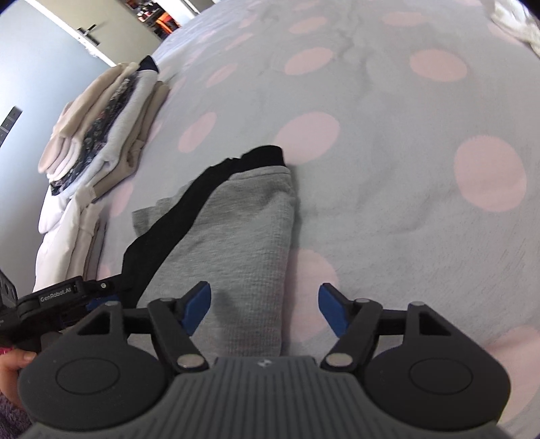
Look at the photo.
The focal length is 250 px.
Which one is farther, camera-wise: the spotted bed at (388, 189) or point (181, 127)? Answer in JSON. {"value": "point (181, 127)"}
For the log: distance between the grey-and-black garment at (236, 236) and the spotted bed at (388, 189), in mm? Answer in JSON. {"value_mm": 122}
Using depth, how far is point (430, 152) from point (271, 92), in mm? Answer in JSON. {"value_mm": 217}
How far is the grey-and-black garment at (236, 236) from where the picture was taken, in mm? Answer in JSON. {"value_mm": 193}
At what distance from the camera does point (300, 389) appear, in mm? Answer in JSON. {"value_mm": 47}
Point (239, 163) or point (271, 92), which one's closer? Answer in JSON. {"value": "point (239, 163)"}
